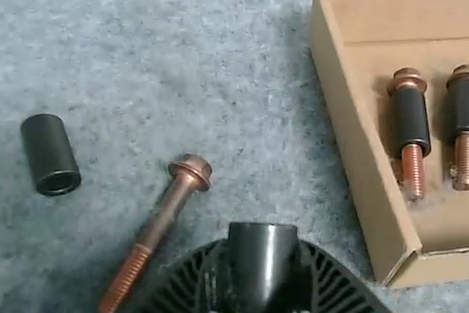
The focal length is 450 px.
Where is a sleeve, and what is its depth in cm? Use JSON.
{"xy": [49, 155], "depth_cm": 18.8}
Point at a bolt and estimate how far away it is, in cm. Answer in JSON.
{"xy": [153, 235], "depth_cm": 18.0}
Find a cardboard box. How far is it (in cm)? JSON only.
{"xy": [353, 125], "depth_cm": 19.4}
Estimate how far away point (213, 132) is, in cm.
22.0
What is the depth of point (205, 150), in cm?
21.4
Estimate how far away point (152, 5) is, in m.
0.269
